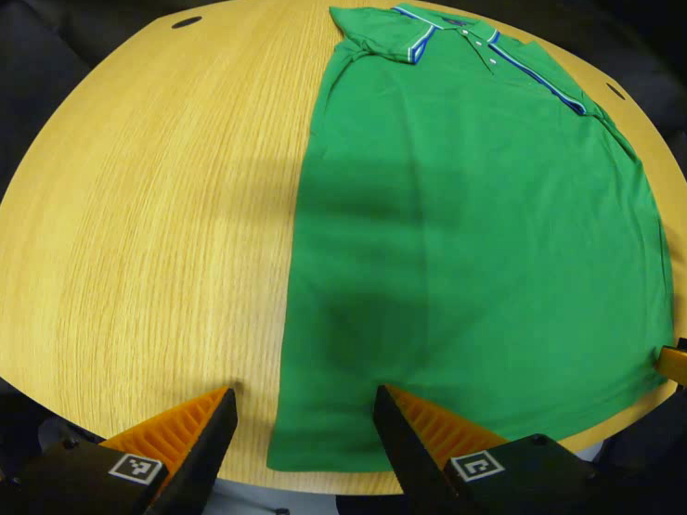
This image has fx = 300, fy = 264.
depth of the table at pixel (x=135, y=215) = 16.9 centimeters.
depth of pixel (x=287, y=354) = 14.6 centimeters.
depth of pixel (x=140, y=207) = 17.1 centimeters.
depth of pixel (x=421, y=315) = 15.2 centimeters.
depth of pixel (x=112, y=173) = 17.9 centimeters.
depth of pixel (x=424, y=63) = 22.0 centimeters.
